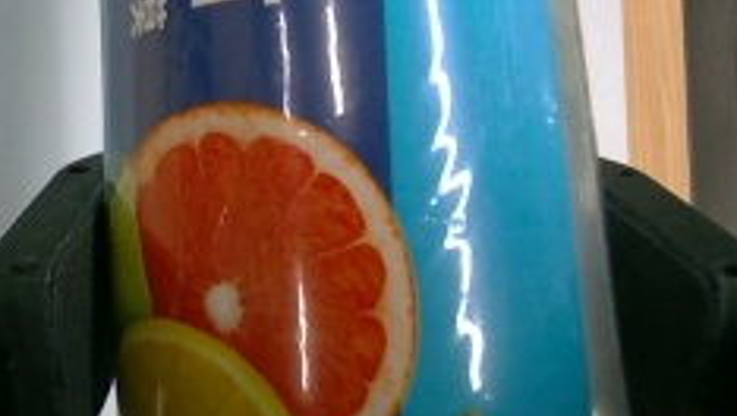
> what is distance of the surface at 155,367 to the camera
No need to be exact. Reply in plain English.
It's 8 cm away.
> What's the z-distance of the surface at 398,20 from the camera? No need to be exact. Reply in plain English.
It's roughly 7 cm from the lens.
> Find the real distance, not the image one, between the surface at 398,20 and the surface at 234,386. No need to be exact. Reply in plain English.
Roughly 4 cm in a straight line.
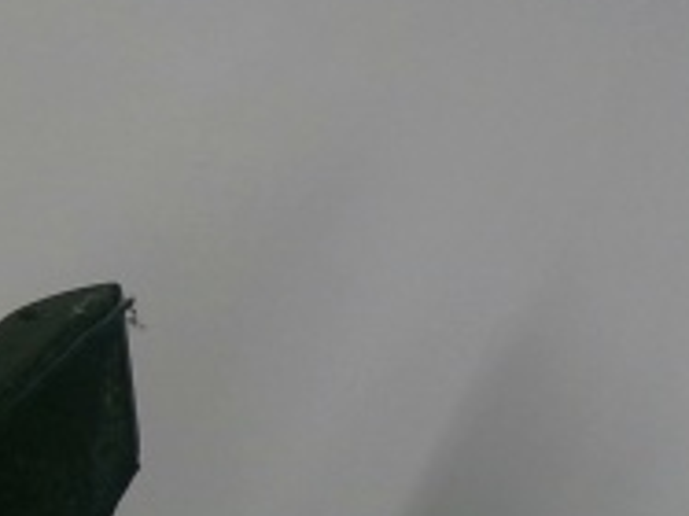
> what is distance of the surface at 186,178 to the camera
No need to be exact. Reply in plain English.
It's 23 cm away.
> What's the z-distance of the surface at 407,492 from the camera? No need to be exact. Reply in plain English.
It's roughly 17 cm from the lens.
> Find the real distance, not the image one, between the surface at 248,46 and the surface at 396,359. No need to be exact. Reply in plain English.
Roughly 12 cm in a straight line.
